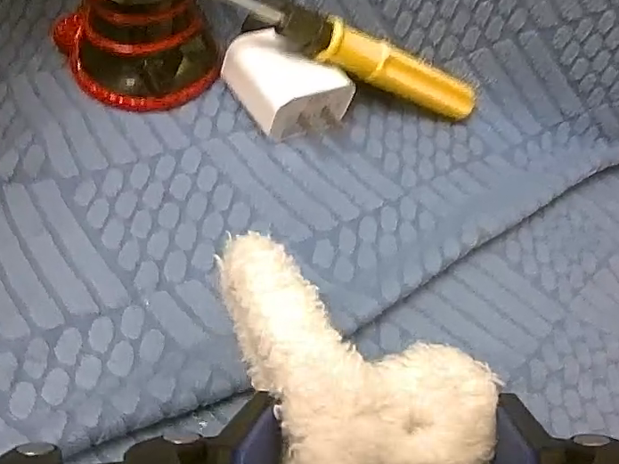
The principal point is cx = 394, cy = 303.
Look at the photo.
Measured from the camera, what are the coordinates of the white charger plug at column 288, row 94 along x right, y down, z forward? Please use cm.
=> (-3.9, -6.9, 27.6)
